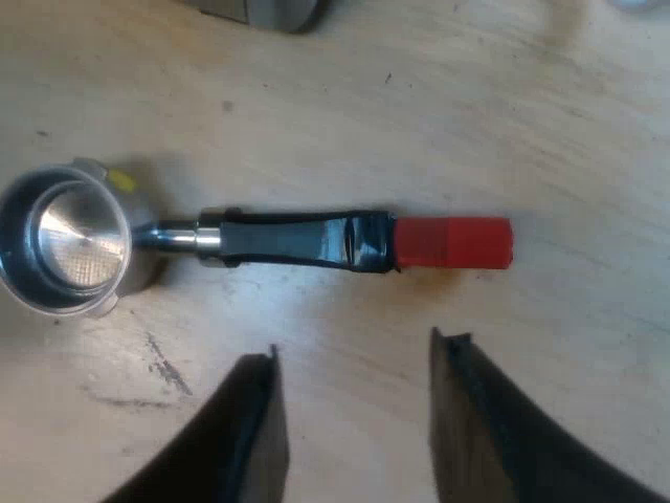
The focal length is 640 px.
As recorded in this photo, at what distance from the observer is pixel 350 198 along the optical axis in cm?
28.6

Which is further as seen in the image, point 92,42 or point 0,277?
point 92,42

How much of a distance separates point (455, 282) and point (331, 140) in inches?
3.31

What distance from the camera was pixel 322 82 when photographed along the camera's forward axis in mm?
285

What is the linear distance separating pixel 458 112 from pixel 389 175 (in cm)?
4.0

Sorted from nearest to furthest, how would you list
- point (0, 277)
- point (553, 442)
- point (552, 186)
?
1. point (553, 442)
2. point (0, 277)
3. point (552, 186)

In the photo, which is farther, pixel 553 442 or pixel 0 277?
pixel 0 277

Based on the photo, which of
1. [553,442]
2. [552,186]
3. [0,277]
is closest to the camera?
[553,442]

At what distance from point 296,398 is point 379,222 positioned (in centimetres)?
9.2

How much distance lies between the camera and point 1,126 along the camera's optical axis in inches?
11.62

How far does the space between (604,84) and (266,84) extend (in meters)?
0.147

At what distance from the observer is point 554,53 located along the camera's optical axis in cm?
27.9

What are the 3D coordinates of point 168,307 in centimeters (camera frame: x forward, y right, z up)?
(29.2, -8.0, -2.0)

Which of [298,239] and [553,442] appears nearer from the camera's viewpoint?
[553,442]

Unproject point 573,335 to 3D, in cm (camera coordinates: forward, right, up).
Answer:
(28.2, 10.0, -3.2)

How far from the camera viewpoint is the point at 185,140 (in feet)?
0.951

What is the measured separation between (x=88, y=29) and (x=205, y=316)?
14.0 centimetres

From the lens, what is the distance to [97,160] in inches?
11.52

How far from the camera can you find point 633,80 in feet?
0.909

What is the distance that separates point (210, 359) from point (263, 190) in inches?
3.18

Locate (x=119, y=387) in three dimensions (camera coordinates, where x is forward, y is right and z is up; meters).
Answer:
(0.295, -0.103, -0.057)

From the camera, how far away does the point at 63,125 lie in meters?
0.293

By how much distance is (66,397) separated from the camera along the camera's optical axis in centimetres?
29.7
